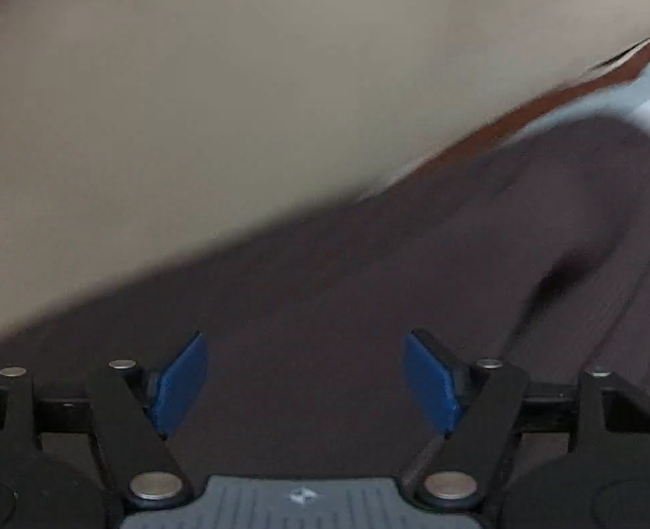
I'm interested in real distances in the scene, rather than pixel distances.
Please give distance of point (12, 398) from point (647, 32). Roughly is fine. Write numbers in words.
Fifty-two centimetres.
Estimate the camera's range to point (633, 344). Roughly is fine. Write numbers in words.
Twenty-one centimetres.
whether point (168, 470) is farther from the viewer than point (627, 76)
No.
